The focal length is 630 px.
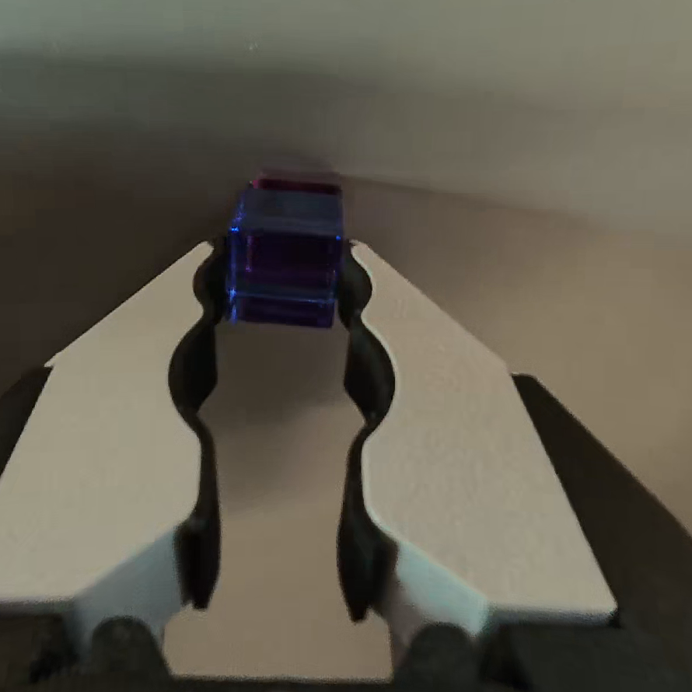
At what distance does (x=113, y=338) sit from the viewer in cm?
9.7

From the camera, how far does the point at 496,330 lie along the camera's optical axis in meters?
0.201

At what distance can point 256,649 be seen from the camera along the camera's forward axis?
10.05 inches

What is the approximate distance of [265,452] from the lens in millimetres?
219

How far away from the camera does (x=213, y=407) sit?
21.3 centimetres

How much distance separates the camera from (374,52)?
168 mm

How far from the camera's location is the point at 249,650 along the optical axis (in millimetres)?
256

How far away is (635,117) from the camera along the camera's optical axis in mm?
176

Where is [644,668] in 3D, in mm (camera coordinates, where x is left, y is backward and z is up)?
(-27, -64, -29)

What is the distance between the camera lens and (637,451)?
0.712 feet
